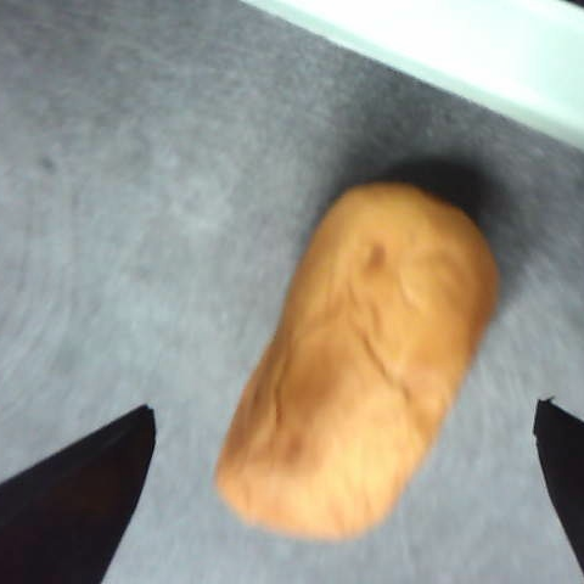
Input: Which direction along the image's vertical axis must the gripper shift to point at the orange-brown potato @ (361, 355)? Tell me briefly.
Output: In image space, the end effector points at the orange-brown potato @ (361, 355) after moving up.
